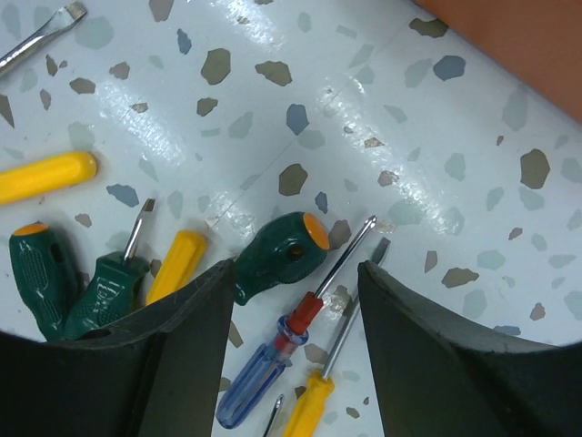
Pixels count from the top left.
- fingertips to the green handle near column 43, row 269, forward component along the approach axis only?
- 2.2 centimetres
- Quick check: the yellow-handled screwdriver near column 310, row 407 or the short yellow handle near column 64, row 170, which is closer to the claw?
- the yellow-handled screwdriver
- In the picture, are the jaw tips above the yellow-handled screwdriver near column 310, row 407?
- yes
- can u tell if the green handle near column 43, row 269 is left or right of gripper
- left
